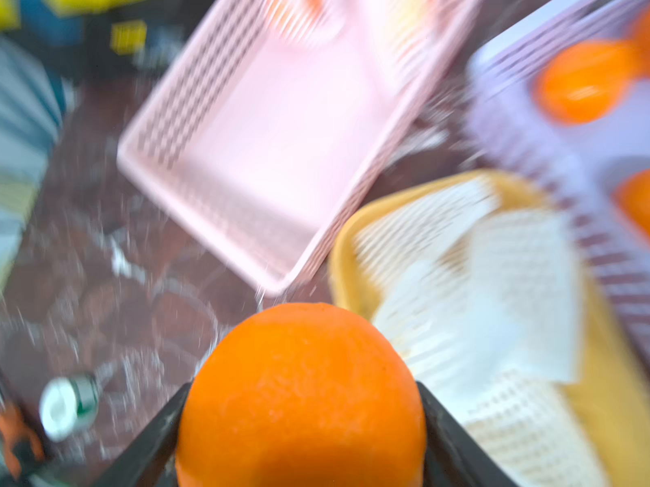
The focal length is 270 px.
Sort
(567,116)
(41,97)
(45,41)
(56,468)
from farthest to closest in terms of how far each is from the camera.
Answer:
1. (41,97)
2. (45,41)
3. (56,468)
4. (567,116)

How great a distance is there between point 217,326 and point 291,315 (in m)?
0.266

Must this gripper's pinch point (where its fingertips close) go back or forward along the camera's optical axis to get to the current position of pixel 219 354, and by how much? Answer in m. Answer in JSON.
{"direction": "back", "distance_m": 0.022}

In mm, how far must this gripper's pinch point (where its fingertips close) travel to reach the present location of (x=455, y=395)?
141

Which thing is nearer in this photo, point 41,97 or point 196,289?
point 196,289

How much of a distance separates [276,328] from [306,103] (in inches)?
12.95

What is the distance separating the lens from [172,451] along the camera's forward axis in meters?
0.071

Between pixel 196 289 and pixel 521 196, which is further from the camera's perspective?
pixel 196 289

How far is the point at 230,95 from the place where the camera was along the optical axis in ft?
1.208

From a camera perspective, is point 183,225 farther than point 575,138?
Yes

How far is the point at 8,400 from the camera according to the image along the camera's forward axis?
13.46 inches

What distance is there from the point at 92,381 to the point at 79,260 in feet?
0.529

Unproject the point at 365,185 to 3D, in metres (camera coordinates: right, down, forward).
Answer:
(0.038, -0.053, 0.271)

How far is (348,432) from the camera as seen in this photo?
0.062 meters

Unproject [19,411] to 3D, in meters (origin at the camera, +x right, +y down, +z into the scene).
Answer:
(-0.408, 0.209, 0.330)

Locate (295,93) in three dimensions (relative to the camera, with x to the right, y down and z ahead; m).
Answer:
(-0.039, -0.181, 0.350)

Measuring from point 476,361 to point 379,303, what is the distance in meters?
0.072

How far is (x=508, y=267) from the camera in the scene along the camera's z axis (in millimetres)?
195

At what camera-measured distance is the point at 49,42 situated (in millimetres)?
351

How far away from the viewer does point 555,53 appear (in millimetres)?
267

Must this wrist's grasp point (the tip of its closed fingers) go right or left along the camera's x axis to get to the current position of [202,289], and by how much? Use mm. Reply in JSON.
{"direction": "left", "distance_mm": 142}

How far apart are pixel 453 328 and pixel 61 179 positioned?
23.14 inches

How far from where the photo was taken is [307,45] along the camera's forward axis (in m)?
0.361

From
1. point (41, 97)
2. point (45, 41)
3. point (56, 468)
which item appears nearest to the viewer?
point (56, 468)

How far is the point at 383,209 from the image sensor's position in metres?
0.236

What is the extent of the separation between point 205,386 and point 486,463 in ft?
0.223

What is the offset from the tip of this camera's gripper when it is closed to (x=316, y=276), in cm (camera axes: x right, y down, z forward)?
(-0.2, -1.6, 20.3)
